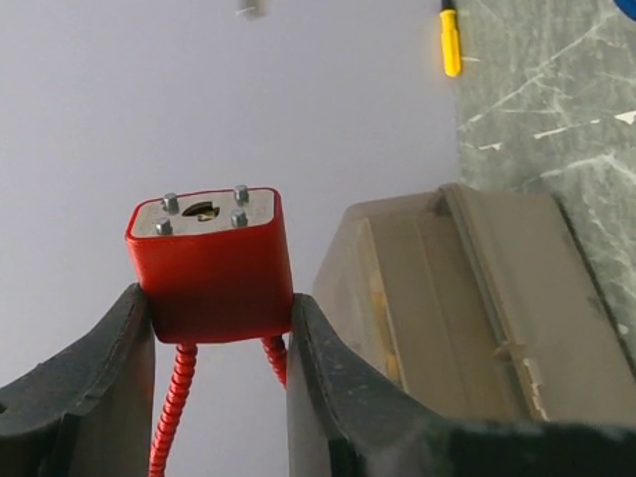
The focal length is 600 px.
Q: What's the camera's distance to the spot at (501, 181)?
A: About 69.6 centimeters.
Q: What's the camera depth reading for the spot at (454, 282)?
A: About 53.6 centimeters.
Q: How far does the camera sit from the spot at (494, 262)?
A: About 53.1 centimeters.
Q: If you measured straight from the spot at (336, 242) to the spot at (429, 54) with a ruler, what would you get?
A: About 32.8 centimeters.
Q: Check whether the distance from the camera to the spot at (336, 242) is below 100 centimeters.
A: Yes.
